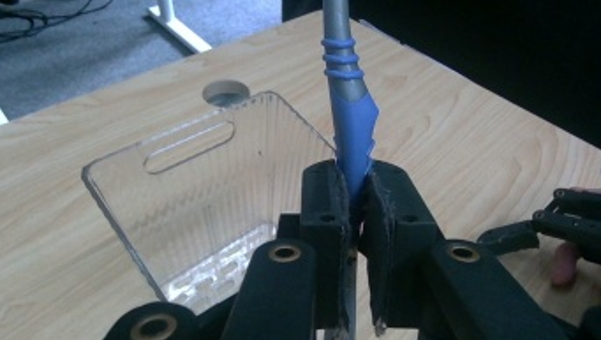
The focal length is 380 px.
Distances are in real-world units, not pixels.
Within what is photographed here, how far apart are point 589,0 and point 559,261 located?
0.847m

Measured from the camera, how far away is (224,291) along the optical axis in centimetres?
25.9

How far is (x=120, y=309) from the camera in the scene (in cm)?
24.7

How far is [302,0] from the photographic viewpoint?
1243mm

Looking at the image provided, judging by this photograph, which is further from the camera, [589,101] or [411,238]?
[589,101]

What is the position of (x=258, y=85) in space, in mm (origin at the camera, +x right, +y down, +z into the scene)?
(-46, -94, 430)

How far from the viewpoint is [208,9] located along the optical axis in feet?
6.184

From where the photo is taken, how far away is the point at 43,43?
1.549 meters

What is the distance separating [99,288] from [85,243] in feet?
0.130

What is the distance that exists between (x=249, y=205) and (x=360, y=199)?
185mm

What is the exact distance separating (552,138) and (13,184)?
1.690 ft

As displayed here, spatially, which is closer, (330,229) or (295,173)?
(330,229)

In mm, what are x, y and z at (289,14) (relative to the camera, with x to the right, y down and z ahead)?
(-34, -522, 1306)

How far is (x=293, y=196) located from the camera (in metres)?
0.259

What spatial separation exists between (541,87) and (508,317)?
3.696 feet

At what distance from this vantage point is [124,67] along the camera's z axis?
1.477m

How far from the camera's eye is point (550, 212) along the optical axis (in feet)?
0.886

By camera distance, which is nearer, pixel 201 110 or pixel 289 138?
pixel 289 138

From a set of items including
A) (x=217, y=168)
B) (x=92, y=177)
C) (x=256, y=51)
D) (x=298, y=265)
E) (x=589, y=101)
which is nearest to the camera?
(x=298, y=265)

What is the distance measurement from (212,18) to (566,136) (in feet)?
5.619

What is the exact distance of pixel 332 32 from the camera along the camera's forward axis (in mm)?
86

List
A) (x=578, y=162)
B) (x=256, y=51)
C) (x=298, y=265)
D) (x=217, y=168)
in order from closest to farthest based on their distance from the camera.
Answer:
(x=298, y=265) → (x=217, y=168) → (x=578, y=162) → (x=256, y=51)

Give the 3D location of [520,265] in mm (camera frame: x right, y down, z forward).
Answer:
(173, 75, 289)
